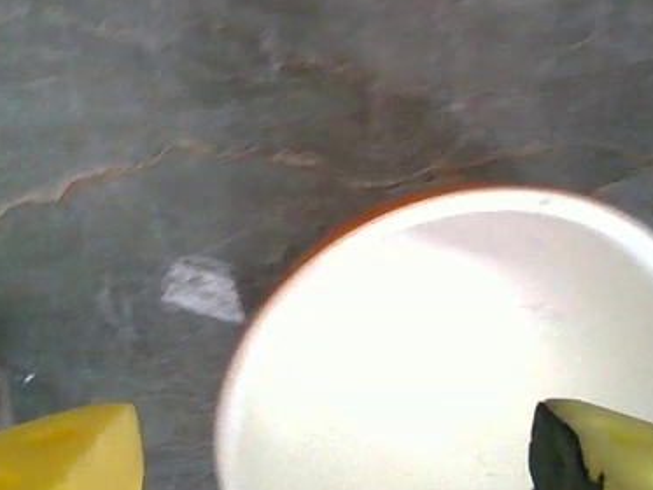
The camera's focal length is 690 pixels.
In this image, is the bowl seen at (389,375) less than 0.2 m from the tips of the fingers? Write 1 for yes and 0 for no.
1

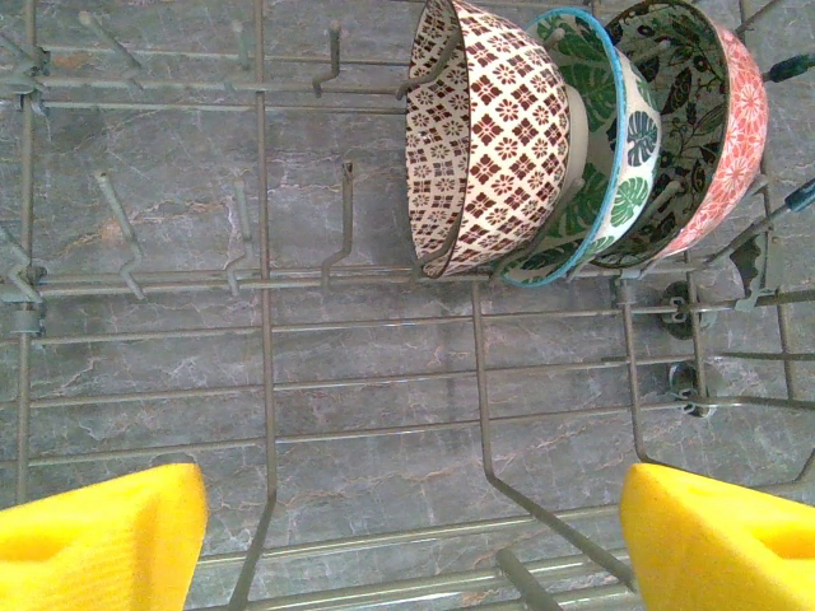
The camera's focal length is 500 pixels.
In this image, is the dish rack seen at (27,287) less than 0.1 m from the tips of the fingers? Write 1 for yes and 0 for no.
0

